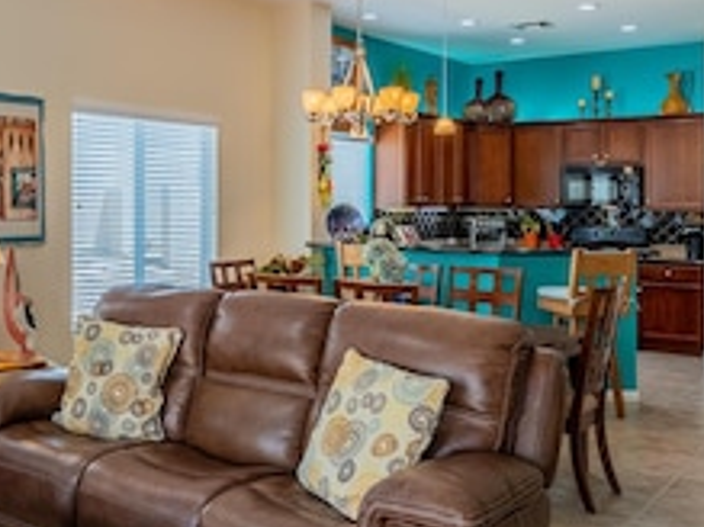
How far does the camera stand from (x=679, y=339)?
390 inches

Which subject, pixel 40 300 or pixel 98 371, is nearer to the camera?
pixel 98 371

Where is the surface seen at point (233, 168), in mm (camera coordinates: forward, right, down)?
(7194, -940, -714)

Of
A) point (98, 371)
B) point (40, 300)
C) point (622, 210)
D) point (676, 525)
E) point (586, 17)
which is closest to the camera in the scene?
point (98, 371)

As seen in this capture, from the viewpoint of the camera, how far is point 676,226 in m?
10.5

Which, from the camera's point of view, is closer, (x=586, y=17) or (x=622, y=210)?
(x=586, y=17)

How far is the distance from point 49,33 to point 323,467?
3.76m

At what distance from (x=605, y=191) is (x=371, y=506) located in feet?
27.6

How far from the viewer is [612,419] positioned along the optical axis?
6.82m

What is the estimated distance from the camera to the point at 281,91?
7544 millimetres

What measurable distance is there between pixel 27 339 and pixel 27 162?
3.65ft

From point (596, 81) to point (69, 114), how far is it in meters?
6.52

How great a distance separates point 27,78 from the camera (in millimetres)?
5411

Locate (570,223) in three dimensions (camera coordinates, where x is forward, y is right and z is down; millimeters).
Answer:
(10850, 2212, -398)

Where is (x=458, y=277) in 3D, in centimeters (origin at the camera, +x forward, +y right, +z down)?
(622, 61, 11)

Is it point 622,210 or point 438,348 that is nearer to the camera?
point 438,348

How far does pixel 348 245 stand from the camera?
6642 mm

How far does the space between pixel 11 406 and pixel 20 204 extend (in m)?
2.15

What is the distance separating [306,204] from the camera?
7.45 metres

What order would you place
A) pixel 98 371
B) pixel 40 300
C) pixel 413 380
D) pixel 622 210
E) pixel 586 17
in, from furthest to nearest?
1. pixel 622 210
2. pixel 586 17
3. pixel 40 300
4. pixel 98 371
5. pixel 413 380

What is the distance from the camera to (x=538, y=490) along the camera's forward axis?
2837 millimetres

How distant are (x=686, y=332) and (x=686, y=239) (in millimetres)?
1004

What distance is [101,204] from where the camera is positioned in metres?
6.00
